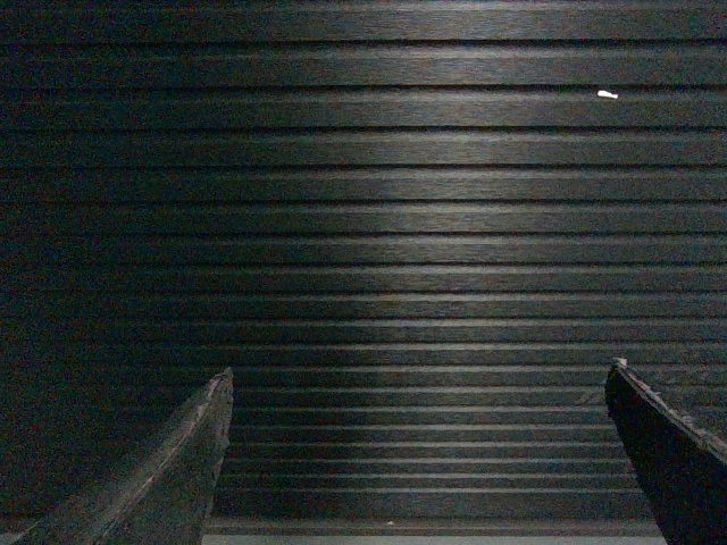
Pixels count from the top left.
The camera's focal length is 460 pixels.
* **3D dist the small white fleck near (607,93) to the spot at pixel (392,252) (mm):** 155
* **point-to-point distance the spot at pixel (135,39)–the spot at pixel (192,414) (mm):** 239
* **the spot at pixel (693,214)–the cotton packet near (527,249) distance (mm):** not visible
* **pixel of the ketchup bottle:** not found
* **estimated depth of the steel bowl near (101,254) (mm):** no steel bowl in view
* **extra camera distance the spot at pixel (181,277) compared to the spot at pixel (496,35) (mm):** 68
